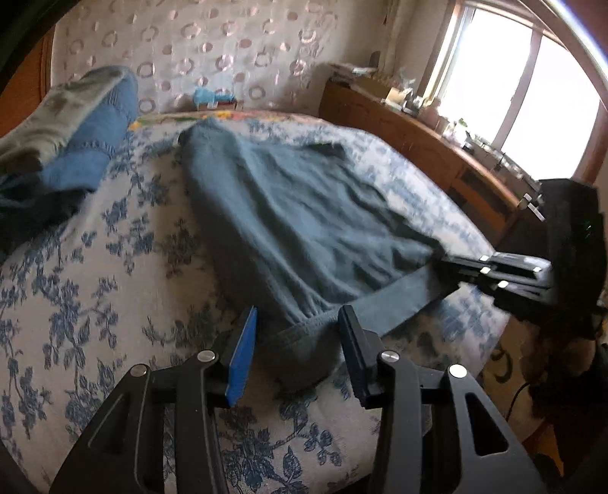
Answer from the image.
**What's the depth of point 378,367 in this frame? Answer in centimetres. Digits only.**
7.3

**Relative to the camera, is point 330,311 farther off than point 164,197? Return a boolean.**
false

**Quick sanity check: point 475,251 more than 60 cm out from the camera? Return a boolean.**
false

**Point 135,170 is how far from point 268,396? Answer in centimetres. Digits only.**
27.0

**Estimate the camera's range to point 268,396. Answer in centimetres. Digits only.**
11.5

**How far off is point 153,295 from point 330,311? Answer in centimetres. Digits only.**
11.5

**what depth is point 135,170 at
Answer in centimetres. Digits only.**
21.4

